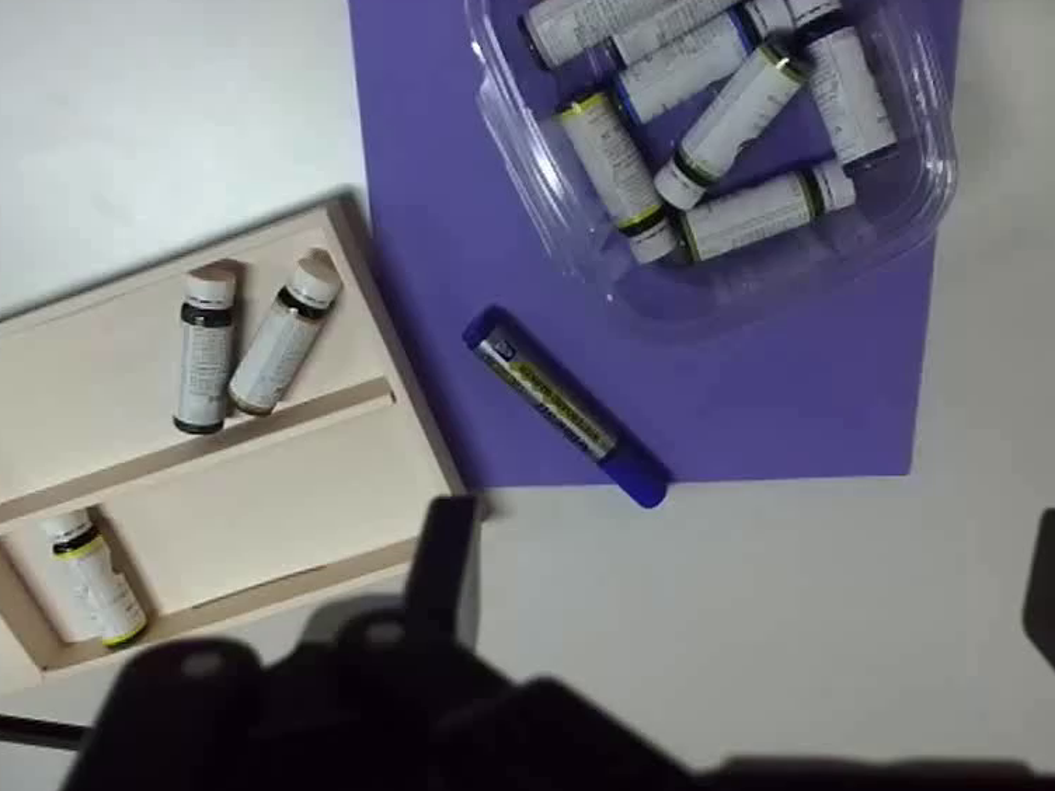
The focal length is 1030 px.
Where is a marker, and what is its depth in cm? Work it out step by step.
Position in the image: (497, 338)
Edges: (475, 318), (661, 501)
Size in pixels = sqrt((661 - 475)**2 + (501 - 318)**2) = 261 px
Physical size ~ 12.9 cm
Depth = focal length * physical size / size in pixels = 1030 * 12.9 / 261 = 50.9 cm
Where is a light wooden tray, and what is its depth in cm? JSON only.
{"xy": [4, 429], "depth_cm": 51.7}
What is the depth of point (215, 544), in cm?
54.2
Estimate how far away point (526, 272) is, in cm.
48.2
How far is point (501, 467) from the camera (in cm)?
52.3
